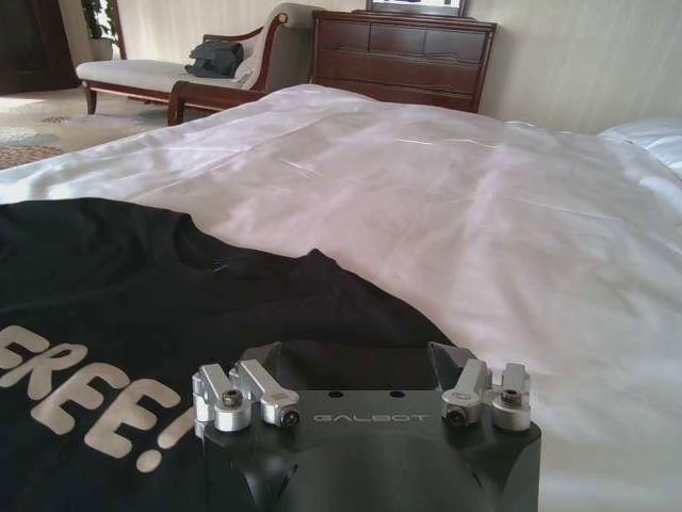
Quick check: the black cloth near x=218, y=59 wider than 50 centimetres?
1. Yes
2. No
2
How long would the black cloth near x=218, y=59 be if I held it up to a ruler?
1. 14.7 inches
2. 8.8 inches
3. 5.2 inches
1
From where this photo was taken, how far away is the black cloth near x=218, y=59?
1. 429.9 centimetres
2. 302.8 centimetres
2
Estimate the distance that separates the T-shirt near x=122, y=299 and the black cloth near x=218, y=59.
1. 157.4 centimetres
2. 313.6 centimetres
2
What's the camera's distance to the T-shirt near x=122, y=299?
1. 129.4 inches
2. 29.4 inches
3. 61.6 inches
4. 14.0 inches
4
